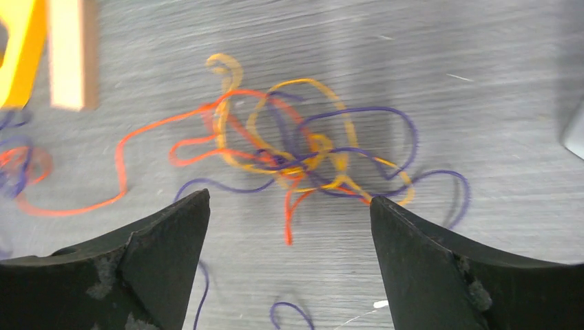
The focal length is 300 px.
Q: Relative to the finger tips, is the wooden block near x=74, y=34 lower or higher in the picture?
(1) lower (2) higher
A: (2)
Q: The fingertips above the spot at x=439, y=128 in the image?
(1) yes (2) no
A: (2)
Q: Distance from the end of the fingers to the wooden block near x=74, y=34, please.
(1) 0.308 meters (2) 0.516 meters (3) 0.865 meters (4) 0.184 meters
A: (4)
